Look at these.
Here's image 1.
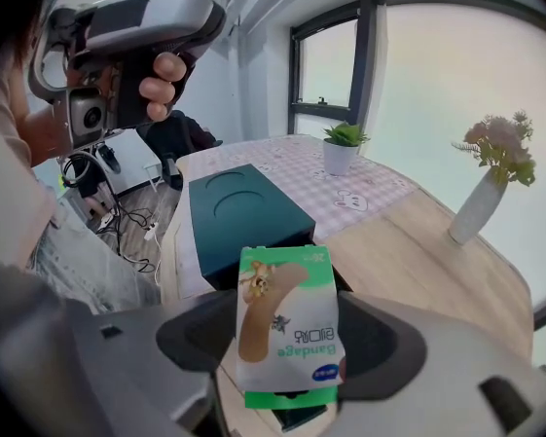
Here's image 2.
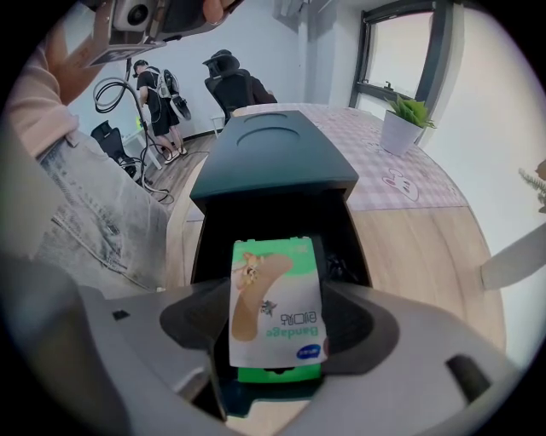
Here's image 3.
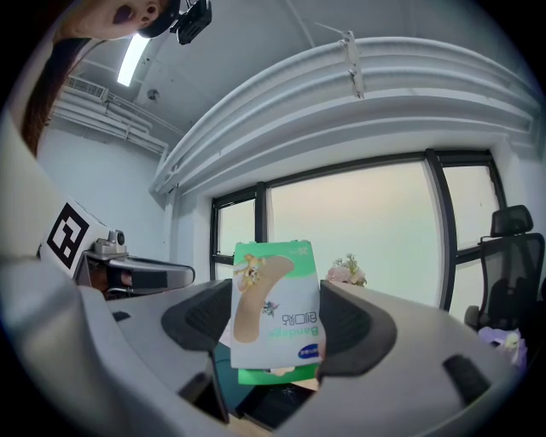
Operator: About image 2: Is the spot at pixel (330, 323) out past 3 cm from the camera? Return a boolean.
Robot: True
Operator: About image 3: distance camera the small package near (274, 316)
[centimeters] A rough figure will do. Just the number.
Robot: 8
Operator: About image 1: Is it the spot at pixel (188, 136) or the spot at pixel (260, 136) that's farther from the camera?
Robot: spot at pixel (260, 136)
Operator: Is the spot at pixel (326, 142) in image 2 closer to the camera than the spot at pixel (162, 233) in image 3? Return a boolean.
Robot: True
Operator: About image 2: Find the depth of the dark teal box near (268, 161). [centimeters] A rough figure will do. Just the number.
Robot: 12
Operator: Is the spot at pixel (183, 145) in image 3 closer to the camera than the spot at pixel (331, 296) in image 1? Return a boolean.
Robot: False
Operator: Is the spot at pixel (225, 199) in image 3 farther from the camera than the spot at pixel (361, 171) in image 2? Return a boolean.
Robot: True
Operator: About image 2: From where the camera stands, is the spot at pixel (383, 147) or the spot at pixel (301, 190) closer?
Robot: spot at pixel (301, 190)
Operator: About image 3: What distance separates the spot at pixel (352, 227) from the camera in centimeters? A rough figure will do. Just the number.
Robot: 99
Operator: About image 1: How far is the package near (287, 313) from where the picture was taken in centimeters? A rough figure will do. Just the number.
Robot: 8
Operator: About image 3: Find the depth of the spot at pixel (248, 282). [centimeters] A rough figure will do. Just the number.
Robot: 9
